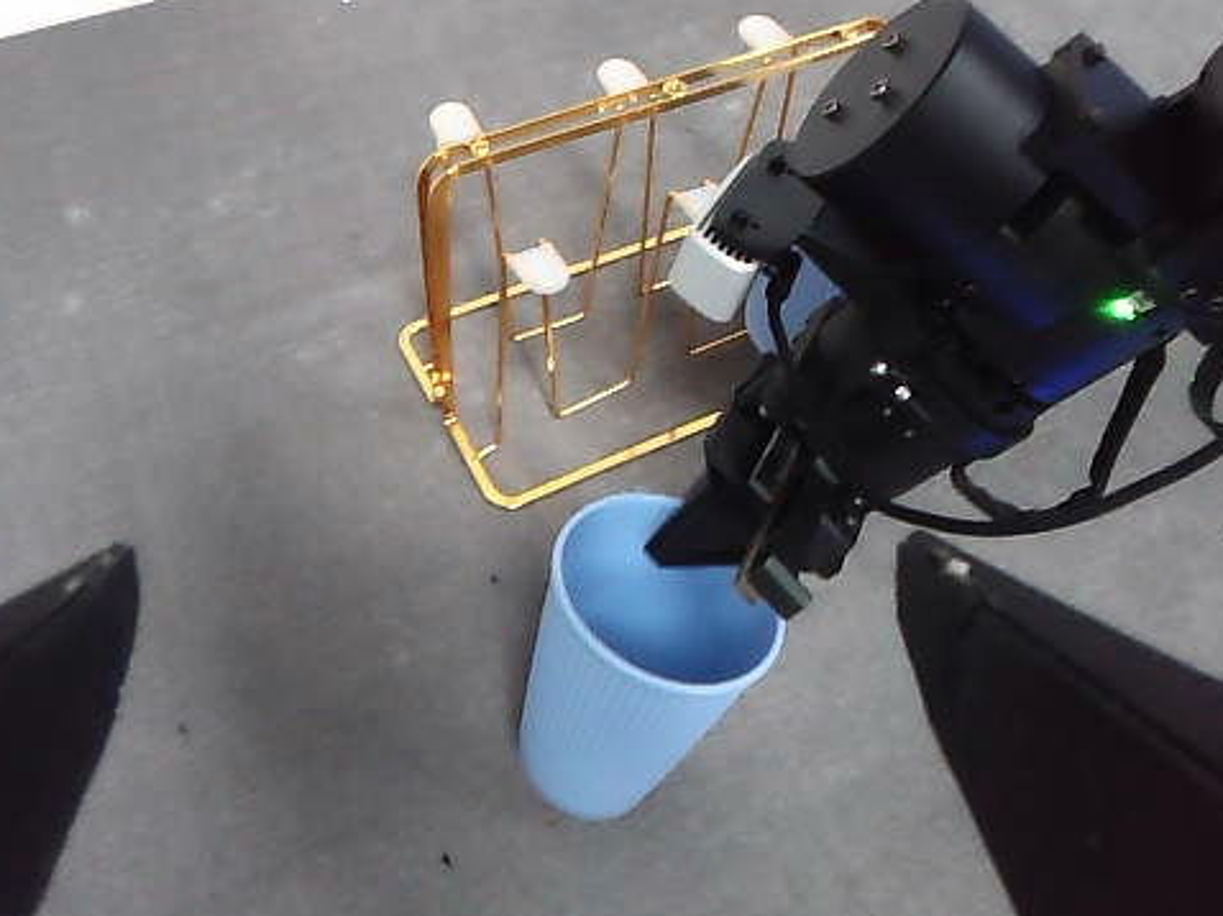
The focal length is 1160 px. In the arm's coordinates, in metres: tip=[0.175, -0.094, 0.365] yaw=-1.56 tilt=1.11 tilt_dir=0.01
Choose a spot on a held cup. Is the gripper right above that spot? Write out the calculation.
Held cup: at (633, 684)
Where the gripper would land: below the image
Offset right in the image ≈ 0.037 m
Offset up in the image ≈ 0.100 m
Image right, in the arm's axes = (cos(yaw), sin(yaw)) = (cos(-1.56), sin(-1.56)) = (0.011, -1.000)
Image up, in the arm's axes = (-sin(yaw), cos(yaw)) = (1.000, 0.011)
Move = offset right × image right + offset up × image up = 0.037 × (0.011, -1.000) + 0.100 × (1.000, 0.011) = (0.100, -0.036) m
Target = tip + move = (0.175, -0.094) + (0.100, -0.036) = (0.275, -0.130) m
Distance to move = √(0.100² + (-0.036)²) = 0.106 m
Lined up (within 0.02 m)? 0.106 ≥ 0.02, so no
